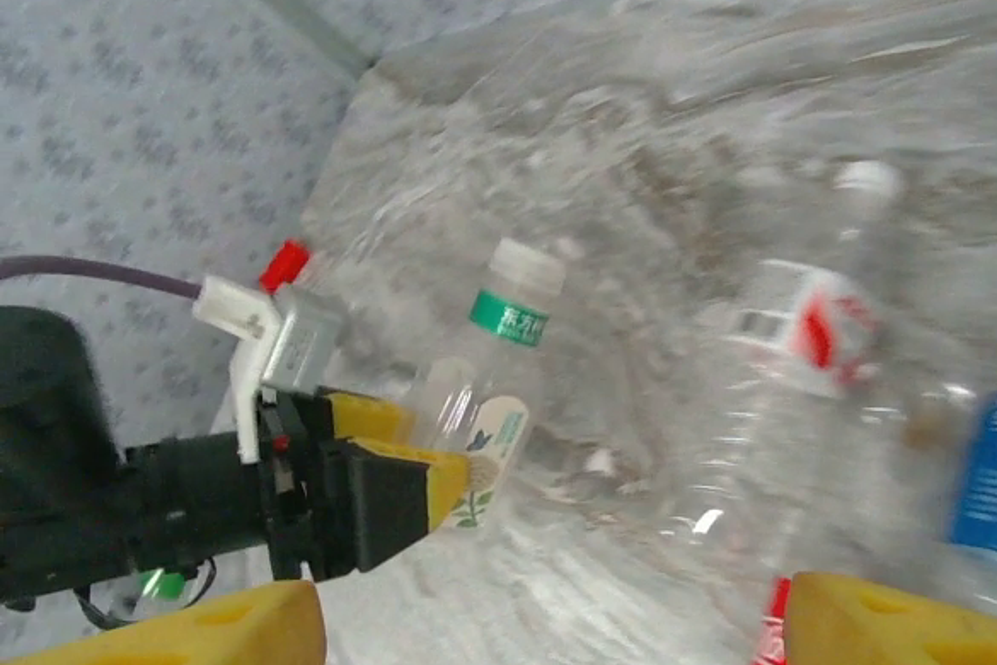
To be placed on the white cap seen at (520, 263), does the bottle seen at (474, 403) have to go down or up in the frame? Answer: up
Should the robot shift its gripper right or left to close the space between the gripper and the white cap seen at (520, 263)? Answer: left
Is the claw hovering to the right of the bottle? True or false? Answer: True.
